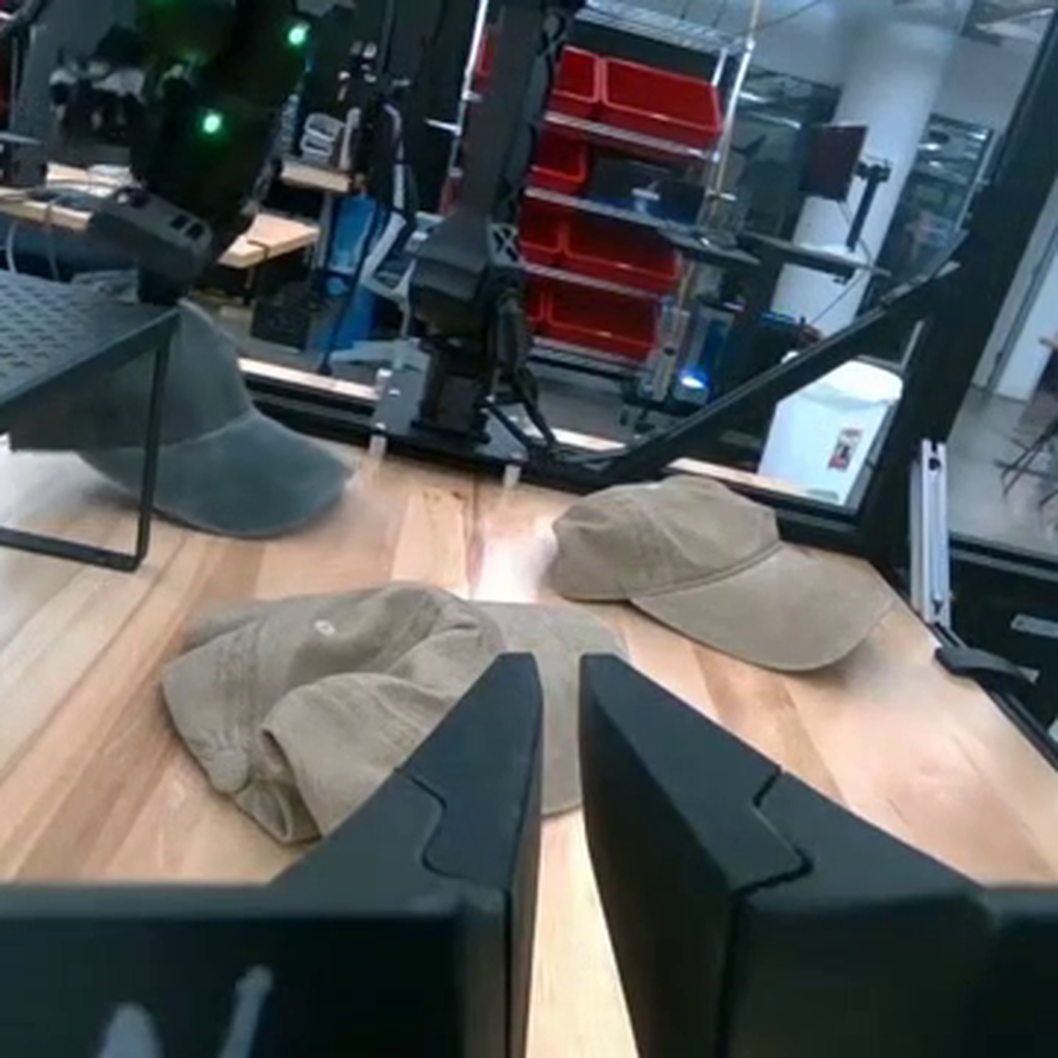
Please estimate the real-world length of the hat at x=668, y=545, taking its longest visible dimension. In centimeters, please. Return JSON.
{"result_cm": 19.8}
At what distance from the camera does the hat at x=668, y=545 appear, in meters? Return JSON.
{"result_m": 0.584}
